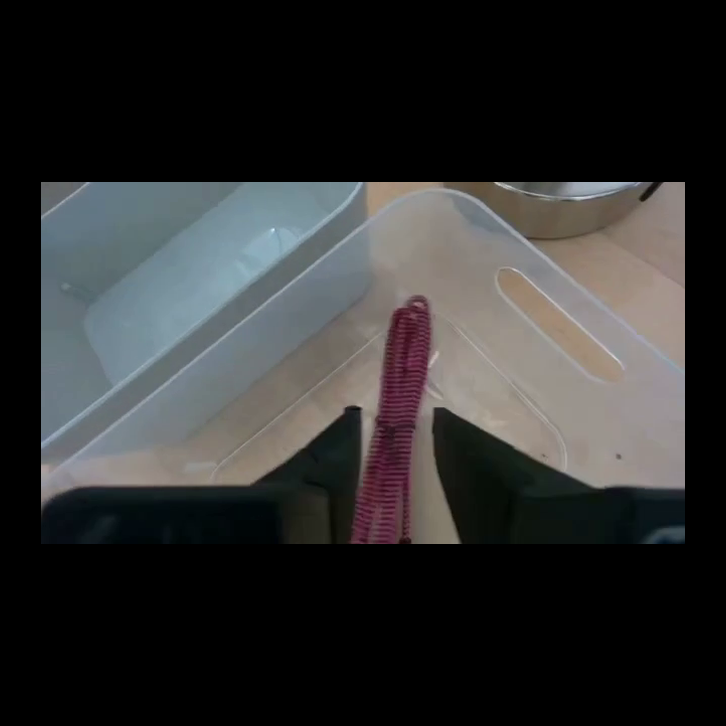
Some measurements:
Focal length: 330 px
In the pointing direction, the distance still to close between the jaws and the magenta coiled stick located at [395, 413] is 3.6 centimetres.
